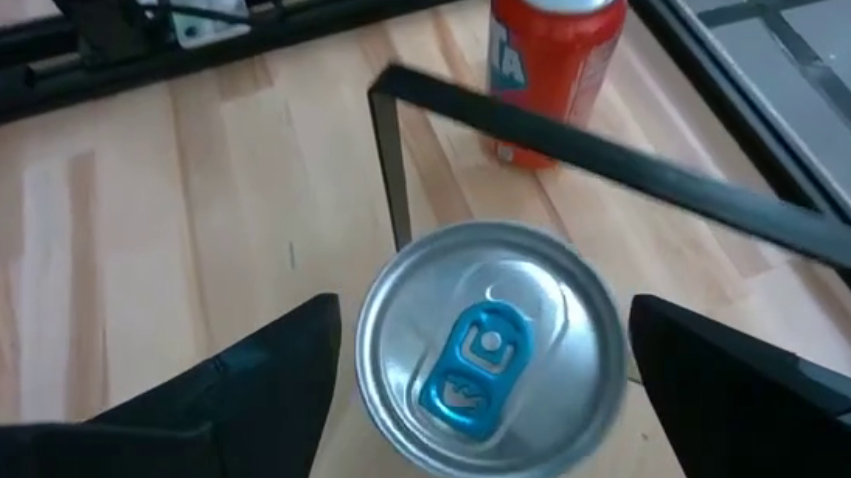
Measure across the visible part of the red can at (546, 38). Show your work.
Actual size ≈ 5.9 cm
Opposite edges: (491, 35), (615, 43)
Apparent size = √((615 − 491)² + (43 − 35)²) = 124 px
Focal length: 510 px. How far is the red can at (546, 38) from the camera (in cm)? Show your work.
Distance from the camera = focal length × actual size ÷ apparent size = 510 × 5.9 ÷ 124 = 24.3 cm
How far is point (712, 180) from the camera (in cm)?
11.2
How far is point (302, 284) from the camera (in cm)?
29.5
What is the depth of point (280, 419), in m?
0.08
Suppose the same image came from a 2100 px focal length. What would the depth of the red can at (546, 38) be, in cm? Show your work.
Distance from the camera = focal length × actual size ÷ apparent size = 2100 × 5.9 ÷ 124 = 99.9 cm
